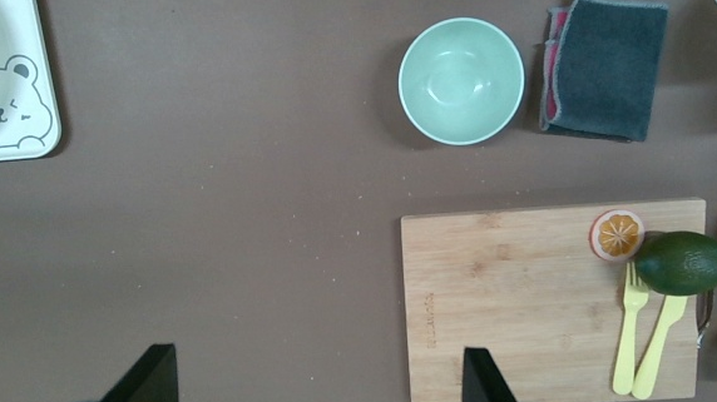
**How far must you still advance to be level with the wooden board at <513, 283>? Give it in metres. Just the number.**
0.365

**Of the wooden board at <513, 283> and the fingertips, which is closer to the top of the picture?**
the wooden board at <513, 283>

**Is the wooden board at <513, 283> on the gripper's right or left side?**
right

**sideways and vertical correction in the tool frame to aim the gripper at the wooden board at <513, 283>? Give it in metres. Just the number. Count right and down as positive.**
(0.189, 0.096)

